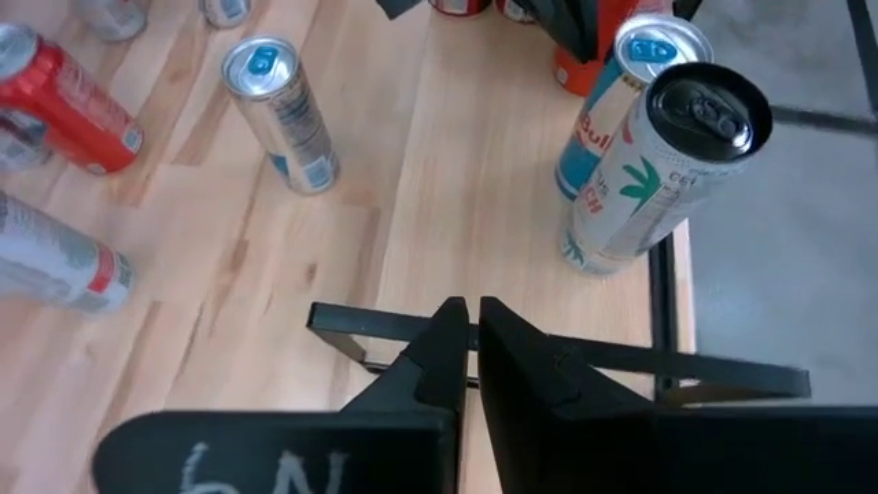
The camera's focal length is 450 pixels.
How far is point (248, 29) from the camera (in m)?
0.482
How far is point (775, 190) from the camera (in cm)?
133.9
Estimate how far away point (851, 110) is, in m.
1.448
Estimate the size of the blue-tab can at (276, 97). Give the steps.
Physical size ≈ 13.4 cm
Edges: (245, 40), (327, 188)
Size in the image = √((327 − 245)² + (188 − 40)²) = 169 px
